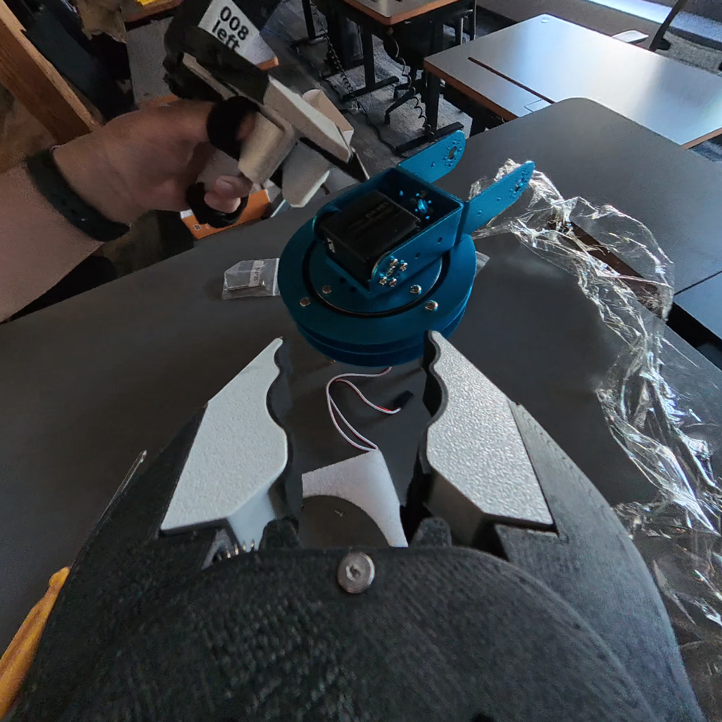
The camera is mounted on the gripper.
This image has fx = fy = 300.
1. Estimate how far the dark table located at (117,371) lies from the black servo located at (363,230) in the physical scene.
24.9 centimetres
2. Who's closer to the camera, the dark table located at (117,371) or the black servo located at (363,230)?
The black servo
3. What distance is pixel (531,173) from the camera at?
16.7 centimetres
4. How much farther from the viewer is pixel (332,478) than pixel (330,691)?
15.0 centimetres
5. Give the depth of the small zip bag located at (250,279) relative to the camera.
28.8 centimetres
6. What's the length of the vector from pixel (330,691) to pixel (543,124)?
49.3 centimetres
